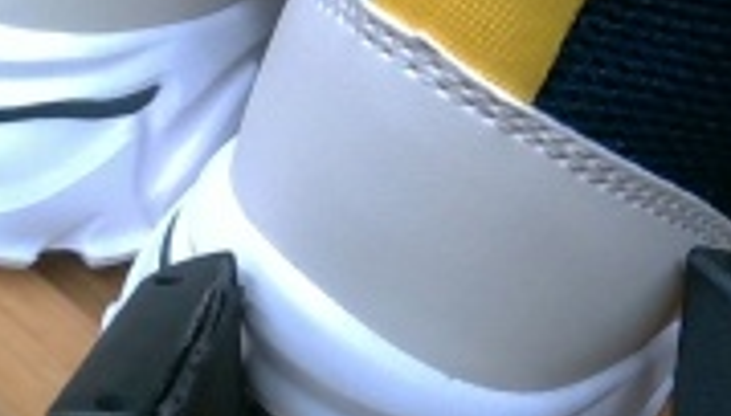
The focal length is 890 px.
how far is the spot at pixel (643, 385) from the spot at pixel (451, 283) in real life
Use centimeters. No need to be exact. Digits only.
3
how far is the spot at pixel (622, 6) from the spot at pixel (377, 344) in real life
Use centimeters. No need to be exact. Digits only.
4
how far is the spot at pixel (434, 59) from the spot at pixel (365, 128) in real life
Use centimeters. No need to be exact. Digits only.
1
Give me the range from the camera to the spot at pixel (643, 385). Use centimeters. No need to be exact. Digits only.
11
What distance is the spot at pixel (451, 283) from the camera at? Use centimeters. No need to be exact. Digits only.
9
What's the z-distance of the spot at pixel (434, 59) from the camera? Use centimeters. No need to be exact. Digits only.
8
